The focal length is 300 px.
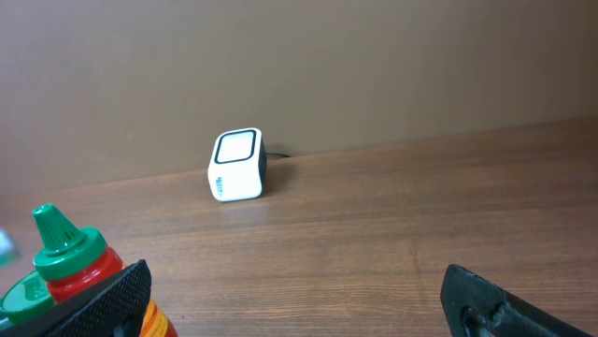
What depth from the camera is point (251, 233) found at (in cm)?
42.8

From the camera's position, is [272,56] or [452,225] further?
[272,56]

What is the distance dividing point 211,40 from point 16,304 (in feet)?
1.51

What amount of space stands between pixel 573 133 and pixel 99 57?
0.86 m

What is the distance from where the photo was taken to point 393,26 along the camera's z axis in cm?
50.4

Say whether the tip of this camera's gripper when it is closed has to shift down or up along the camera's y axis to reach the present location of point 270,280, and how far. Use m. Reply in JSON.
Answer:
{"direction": "down", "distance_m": 0.092}

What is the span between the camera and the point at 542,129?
0.53 meters

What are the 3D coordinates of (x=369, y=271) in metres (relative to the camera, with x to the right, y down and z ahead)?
(0.079, 0.112, 0.327)

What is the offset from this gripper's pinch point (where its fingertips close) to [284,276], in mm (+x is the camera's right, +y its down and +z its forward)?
(-13, 89, 249)

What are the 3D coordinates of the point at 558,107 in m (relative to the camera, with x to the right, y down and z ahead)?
(0.465, -0.107, 0.533)

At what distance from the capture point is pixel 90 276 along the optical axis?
18.9 centimetres

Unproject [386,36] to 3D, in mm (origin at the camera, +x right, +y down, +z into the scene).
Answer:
(153, -222, 512)

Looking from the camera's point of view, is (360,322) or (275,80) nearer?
(360,322)

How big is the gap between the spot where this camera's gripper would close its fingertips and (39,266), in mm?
179

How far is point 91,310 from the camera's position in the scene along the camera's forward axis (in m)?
0.07

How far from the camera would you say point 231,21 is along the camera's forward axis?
0.53 m

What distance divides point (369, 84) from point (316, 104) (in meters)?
0.10

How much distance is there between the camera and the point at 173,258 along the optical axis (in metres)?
0.41

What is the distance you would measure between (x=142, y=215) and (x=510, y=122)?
0.69m

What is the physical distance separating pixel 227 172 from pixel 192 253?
140 millimetres

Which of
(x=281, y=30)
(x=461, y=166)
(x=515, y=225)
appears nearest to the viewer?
(x=515, y=225)

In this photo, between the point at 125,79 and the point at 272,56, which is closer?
the point at 272,56

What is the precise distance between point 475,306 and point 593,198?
0.41 metres

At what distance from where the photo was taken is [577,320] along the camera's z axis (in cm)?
24.1

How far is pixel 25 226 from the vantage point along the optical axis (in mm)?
595

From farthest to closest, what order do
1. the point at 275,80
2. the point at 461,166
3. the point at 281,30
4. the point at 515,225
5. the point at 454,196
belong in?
the point at 275,80 > the point at 281,30 > the point at 461,166 > the point at 454,196 > the point at 515,225

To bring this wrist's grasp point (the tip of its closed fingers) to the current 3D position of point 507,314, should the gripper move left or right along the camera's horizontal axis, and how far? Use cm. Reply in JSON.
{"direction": "right", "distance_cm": 4.7}
